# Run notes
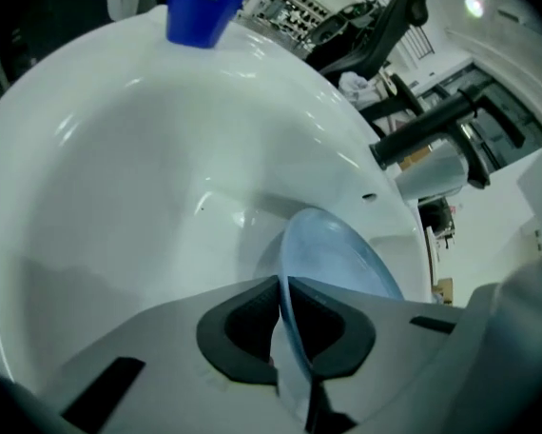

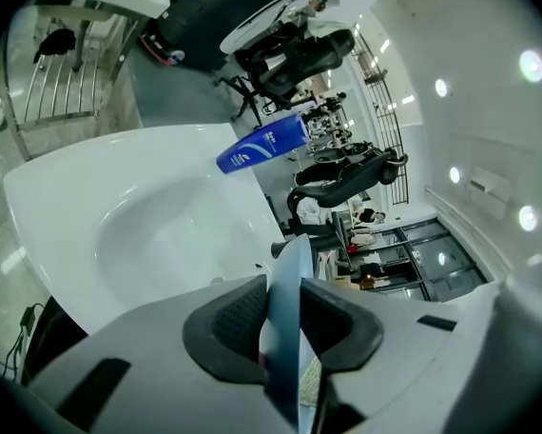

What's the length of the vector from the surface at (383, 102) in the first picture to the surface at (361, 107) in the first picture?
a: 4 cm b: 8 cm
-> b
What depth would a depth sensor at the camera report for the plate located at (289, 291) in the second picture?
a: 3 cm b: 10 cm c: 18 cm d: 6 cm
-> b
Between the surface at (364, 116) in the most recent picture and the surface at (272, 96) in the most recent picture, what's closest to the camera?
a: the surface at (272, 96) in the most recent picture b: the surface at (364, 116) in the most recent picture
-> a
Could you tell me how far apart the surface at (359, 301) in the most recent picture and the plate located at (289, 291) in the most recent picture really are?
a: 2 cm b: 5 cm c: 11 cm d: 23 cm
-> b
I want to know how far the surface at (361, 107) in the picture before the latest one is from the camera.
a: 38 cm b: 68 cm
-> a
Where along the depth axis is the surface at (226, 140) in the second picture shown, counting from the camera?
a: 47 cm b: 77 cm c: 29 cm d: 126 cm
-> c
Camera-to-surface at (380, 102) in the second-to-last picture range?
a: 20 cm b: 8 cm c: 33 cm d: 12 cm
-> c
